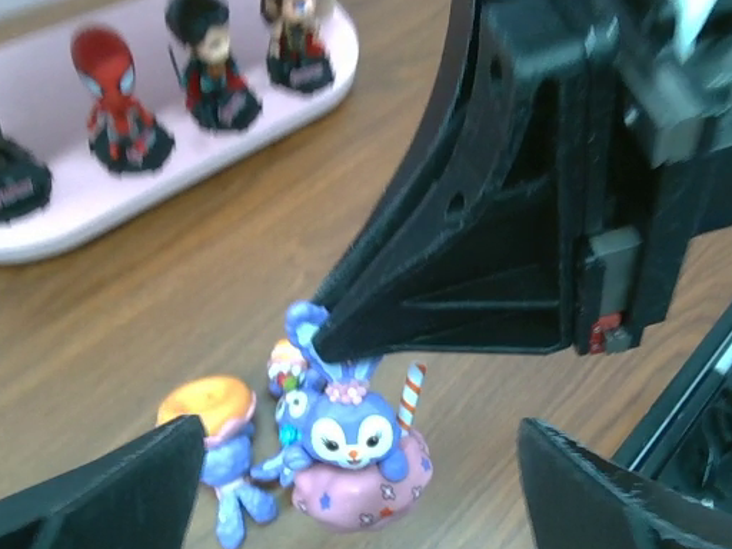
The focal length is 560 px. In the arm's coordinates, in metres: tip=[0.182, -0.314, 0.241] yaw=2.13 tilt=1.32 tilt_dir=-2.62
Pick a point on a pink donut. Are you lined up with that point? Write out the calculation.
Pink donut: pixel (365, 498)
Going straight down, the gripper lands at: (341, 481)
Offset right in the image ≈ 0.008 m
Offset up in the image ≈ -0.005 m
Image right, in the arm's axes = (cos(yaw), sin(yaw)) = (cos(2.13), sin(2.13)) = (-0.531, 0.848)
Image up, in the arm's axes = (-sin(yaw), cos(yaw)) = (-0.848, -0.531)
Move = offset right * image right + offset up * image up = 0.008 * (-0.531, 0.848) + (-0.005) * (-0.848, -0.531) = (0.000, 0.009) m
Target = tip + move = (0.182, -0.314) + (0.000, 0.009) = (0.182, -0.305) m
Length of the move = sqrt(0.000^2 + 0.009^2) = 0.009 m
Lined up (within 0.02 m)? 0.009 < 0.02, so yes
